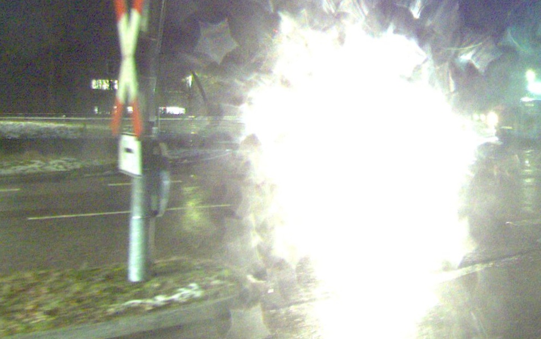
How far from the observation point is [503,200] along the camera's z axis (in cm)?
908

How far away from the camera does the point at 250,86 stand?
57.7 meters

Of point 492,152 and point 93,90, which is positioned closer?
point 93,90

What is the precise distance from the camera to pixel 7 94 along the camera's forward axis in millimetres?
47847

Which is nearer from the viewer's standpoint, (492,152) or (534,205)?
(534,205)

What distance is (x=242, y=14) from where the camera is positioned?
51.8m

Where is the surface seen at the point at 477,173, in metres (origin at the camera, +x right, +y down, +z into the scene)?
(5.10, 0.12, 13.09)

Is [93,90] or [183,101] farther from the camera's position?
[183,101]

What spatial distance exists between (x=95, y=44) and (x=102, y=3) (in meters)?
0.43

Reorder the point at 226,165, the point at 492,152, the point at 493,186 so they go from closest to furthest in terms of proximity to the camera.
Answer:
the point at 493,186, the point at 226,165, the point at 492,152

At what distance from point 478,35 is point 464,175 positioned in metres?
57.7

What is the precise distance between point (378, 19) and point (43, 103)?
35318mm

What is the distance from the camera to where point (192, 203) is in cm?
919

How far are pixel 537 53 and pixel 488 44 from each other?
4410 centimetres

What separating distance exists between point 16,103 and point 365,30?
3252cm

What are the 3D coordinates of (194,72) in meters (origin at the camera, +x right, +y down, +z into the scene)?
(-7.77, -9.73, 58.30)

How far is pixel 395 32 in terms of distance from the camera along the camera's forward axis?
6157cm

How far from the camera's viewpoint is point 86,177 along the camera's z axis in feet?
14.9

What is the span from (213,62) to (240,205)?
4232cm

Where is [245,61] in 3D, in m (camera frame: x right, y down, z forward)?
(-2.38, -10.16, 53.53)

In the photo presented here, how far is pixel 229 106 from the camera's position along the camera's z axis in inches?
2130

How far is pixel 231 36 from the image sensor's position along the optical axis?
175ft

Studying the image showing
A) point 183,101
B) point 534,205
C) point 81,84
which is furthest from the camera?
point 183,101
